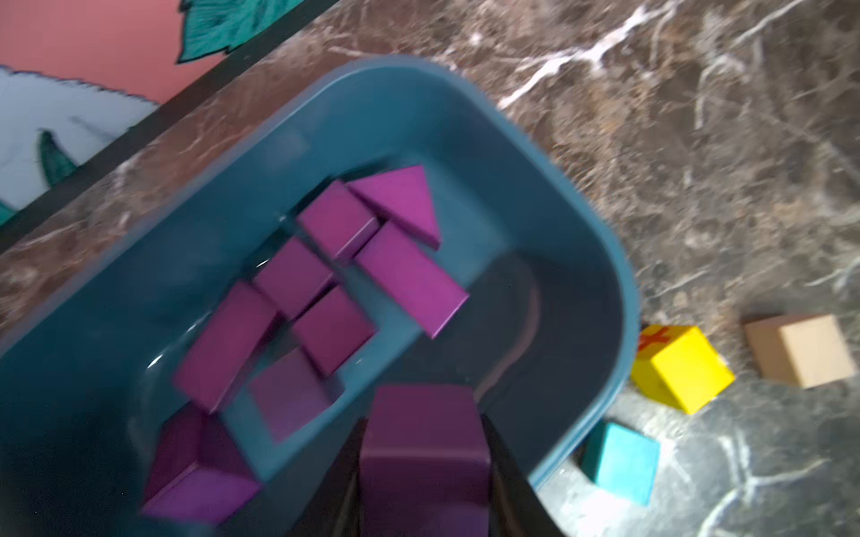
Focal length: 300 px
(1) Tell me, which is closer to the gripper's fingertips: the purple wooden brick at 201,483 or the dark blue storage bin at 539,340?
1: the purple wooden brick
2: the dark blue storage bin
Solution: 2: the dark blue storage bin
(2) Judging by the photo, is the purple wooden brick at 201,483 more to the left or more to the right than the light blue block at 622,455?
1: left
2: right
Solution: 1: left
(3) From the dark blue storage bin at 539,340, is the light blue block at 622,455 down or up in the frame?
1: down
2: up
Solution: 1: down
